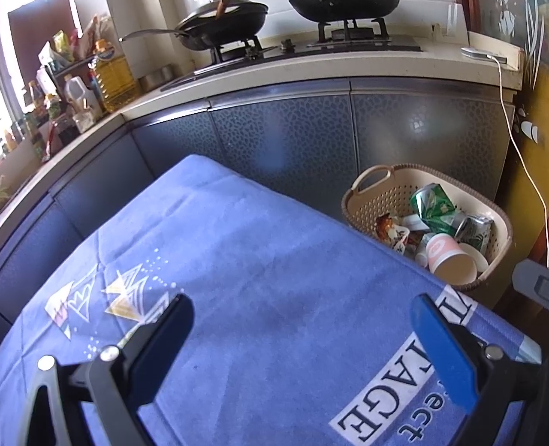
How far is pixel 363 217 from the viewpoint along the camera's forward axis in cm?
51.1

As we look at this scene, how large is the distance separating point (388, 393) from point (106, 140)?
958 millimetres

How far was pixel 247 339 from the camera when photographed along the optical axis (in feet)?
0.687

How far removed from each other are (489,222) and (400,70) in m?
0.320

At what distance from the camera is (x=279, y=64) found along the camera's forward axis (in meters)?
0.483

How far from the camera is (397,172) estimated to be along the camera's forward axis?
491 mm

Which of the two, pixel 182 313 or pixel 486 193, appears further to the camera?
pixel 486 193

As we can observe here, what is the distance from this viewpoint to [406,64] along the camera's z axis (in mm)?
377

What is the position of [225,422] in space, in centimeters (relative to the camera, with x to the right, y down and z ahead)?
(-4.3, 15.6, 16.3)

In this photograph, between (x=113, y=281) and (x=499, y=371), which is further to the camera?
(x=113, y=281)

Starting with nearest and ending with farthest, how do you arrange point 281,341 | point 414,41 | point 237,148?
point 281,341 → point 414,41 → point 237,148

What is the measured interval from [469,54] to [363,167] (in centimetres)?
37.1

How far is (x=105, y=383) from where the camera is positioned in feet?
0.180

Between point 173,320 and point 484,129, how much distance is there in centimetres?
60.7

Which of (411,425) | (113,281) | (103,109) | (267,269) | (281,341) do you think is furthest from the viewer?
(103,109)

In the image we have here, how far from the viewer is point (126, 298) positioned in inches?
10.13

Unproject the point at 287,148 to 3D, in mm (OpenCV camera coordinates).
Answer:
(30, -187, 646)

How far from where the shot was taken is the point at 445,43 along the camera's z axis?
0.506 meters

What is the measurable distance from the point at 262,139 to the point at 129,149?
0.521 m

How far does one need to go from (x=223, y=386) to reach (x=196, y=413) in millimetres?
37

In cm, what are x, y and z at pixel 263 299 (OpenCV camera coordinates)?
(-1.0, 6.8, 22.8)

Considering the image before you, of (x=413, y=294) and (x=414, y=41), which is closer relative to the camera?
(x=413, y=294)

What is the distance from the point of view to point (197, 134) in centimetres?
71.9
